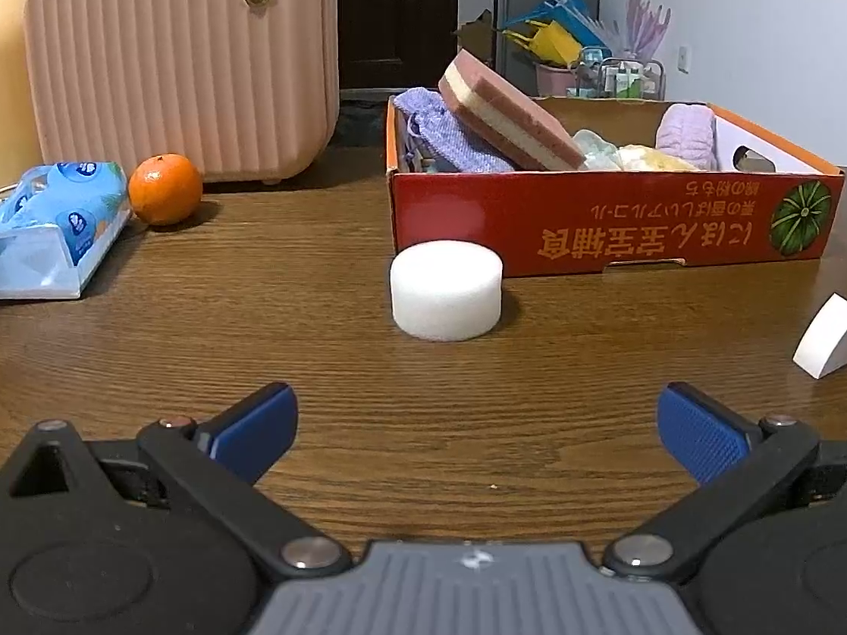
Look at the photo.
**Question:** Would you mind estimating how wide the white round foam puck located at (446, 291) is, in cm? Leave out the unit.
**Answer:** 5.7

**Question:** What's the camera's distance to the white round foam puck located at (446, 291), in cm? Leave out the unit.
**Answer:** 28.8

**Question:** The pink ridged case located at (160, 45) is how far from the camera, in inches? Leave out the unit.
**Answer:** 16.3

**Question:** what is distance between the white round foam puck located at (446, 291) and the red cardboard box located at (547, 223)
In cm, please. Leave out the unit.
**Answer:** 8.7

